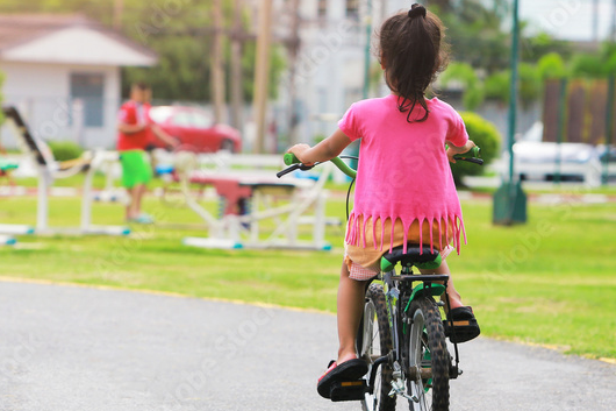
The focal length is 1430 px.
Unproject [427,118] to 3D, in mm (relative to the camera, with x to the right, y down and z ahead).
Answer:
(467, -342, 5617)

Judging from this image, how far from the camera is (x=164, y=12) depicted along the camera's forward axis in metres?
58.8

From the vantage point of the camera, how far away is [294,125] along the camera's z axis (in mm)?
51359

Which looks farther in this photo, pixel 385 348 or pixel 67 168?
pixel 67 168

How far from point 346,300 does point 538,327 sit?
12.7ft

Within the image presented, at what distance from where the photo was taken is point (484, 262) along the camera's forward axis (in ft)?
47.9

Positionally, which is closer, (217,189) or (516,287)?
(516,287)

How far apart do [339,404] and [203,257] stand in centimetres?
760

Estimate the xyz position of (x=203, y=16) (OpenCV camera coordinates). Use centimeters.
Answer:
(-443, -802, 6080)

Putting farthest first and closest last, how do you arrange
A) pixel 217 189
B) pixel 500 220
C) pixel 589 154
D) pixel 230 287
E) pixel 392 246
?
1. pixel 589 154
2. pixel 500 220
3. pixel 217 189
4. pixel 230 287
5. pixel 392 246

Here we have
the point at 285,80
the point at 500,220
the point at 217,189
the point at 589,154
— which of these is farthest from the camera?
the point at 285,80

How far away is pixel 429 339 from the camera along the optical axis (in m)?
5.34

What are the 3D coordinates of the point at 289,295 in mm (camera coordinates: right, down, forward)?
(-140, 694, 11076)

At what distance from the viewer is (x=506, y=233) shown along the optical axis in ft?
62.4

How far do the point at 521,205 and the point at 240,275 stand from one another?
29.0 ft

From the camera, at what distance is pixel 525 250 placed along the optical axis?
52.8 feet

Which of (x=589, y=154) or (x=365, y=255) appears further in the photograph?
(x=589, y=154)

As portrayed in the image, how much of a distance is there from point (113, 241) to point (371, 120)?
34.3 feet

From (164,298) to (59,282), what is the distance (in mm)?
1398

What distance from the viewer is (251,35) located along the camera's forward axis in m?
50.2

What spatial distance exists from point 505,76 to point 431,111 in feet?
167

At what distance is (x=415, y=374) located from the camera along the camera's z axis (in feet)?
18.1

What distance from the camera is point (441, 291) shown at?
555 cm
